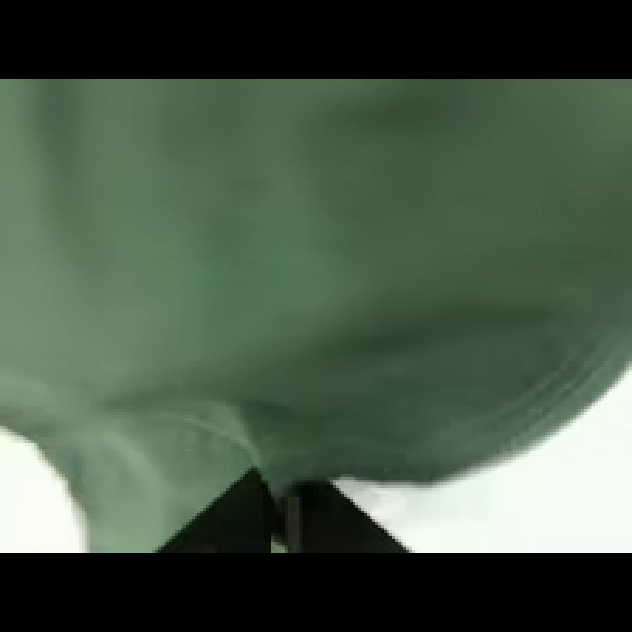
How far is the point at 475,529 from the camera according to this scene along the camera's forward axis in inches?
8.29

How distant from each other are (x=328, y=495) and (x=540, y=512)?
75mm

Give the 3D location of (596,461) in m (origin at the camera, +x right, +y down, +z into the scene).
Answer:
(0.089, 0.030, 0.178)

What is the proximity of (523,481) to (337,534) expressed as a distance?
82mm

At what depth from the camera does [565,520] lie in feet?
0.630

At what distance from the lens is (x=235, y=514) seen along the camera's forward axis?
0.150 metres

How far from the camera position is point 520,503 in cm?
19.8

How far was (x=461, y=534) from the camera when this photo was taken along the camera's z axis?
0.214 m

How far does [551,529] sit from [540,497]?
0.011 metres

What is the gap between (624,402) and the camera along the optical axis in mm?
168

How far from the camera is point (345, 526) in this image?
144mm

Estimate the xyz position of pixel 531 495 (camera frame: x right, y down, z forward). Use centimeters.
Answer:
(7.7, 4.3, 19.5)

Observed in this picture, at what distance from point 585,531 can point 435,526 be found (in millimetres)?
47

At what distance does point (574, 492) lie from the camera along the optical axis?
7.33 inches

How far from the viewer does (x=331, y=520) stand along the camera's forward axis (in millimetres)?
147

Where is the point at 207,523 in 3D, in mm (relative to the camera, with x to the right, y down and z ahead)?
(-15, 38, 145)
